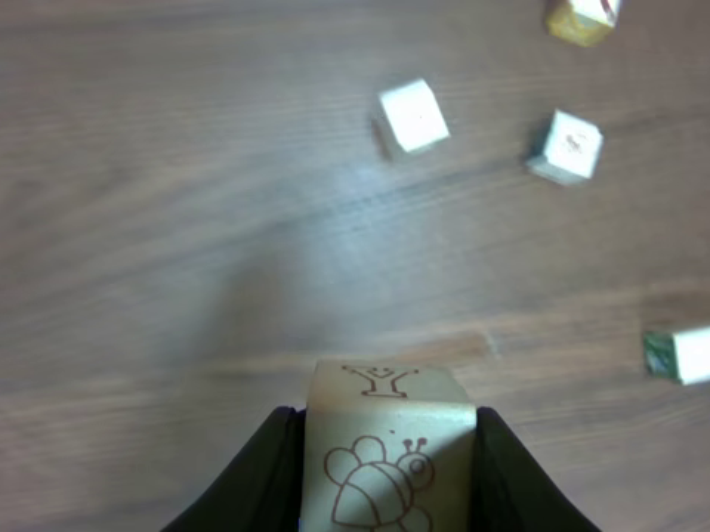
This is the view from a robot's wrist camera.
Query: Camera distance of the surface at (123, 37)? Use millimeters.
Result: It's about 285 millimeters away.
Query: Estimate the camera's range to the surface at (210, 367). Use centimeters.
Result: Roughly 29.0 centimeters.
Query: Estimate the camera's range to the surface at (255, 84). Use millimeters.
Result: Roughly 294 millimeters from the viewpoint.
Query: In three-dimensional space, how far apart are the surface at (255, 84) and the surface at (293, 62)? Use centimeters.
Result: Somewhere around 2.8 centimeters.
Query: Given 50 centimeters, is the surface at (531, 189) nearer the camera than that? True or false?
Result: True
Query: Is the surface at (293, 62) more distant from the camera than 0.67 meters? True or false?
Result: False
